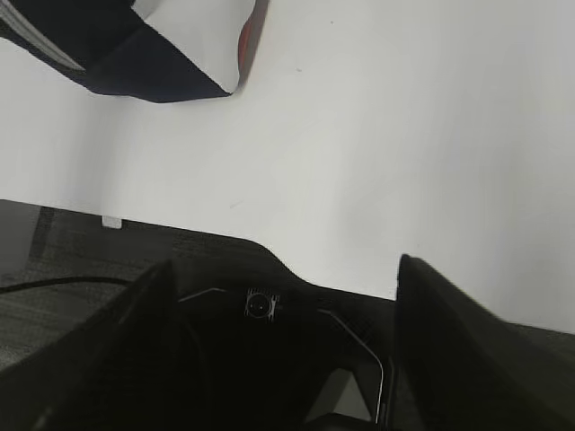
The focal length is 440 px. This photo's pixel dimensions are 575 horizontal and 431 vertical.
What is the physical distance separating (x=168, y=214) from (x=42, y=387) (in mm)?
308

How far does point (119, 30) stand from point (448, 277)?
0.268 metres

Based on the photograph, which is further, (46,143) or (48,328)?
(48,328)

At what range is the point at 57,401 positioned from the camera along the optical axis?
62 millimetres

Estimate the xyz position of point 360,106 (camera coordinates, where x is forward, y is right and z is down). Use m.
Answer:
(0.338, 0.054, -0.071)

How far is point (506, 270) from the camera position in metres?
0.297

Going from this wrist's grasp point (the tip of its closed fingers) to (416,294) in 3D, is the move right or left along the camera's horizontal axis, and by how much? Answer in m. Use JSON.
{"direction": "right", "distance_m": 0.031}

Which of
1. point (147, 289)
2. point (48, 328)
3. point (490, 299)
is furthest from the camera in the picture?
point (48, 328)

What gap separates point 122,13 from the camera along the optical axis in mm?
269

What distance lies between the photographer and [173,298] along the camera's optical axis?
116 millimetres

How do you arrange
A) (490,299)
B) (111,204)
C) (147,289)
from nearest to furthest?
(147,289) → (490,299) → (111,204)

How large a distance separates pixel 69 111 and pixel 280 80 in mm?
201

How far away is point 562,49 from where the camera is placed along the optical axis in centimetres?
30.6

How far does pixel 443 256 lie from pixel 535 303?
0.207 ft

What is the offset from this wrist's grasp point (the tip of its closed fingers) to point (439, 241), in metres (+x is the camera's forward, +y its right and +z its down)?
(0.189, 0.106, 0.004)

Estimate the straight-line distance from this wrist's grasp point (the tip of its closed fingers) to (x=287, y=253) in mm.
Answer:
216

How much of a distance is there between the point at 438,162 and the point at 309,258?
0.383ft

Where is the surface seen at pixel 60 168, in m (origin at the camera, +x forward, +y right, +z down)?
(0.401, -0.207, -0.028)

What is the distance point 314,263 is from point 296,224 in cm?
3.2

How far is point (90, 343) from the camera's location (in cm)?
8.0

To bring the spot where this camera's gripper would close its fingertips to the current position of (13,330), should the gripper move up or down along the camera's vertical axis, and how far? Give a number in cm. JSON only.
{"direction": "down", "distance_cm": 38.5}

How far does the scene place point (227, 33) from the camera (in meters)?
0.330

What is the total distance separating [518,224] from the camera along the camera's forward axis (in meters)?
0.299

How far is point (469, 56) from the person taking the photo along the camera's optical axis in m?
0.322

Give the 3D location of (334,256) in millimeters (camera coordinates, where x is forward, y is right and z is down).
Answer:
(327, 33, 43)

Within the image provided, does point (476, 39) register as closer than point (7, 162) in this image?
Yes

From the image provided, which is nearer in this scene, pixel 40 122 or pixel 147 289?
pixel 147 289
